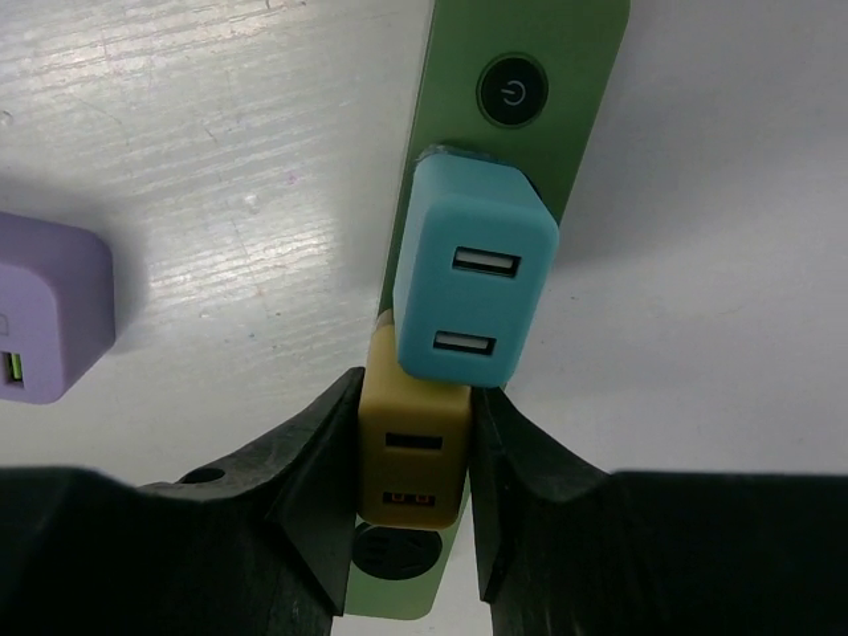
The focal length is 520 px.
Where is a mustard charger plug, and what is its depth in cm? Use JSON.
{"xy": [414, 457], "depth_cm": 8.4}
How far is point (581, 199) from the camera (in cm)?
16.2
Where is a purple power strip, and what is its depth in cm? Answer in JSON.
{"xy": [41, 312], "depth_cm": 14.0}
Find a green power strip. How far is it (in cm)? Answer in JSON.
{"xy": [584, 53], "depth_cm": 11.8}
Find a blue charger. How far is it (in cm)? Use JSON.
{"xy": [472, 286], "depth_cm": 10.1}
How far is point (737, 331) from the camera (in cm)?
19.2
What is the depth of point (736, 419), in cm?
21.3
